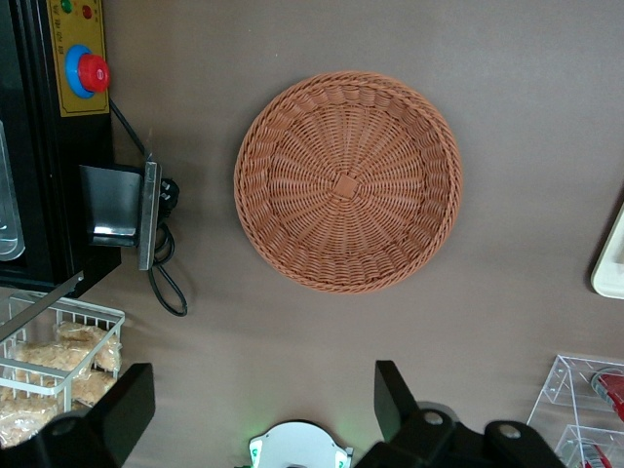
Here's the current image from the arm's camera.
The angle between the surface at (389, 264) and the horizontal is 53 deg.
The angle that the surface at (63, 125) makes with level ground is 87 deg.
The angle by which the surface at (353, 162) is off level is 3 deg.
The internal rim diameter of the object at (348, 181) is 11 inches.
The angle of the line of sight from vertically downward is 21 deg.
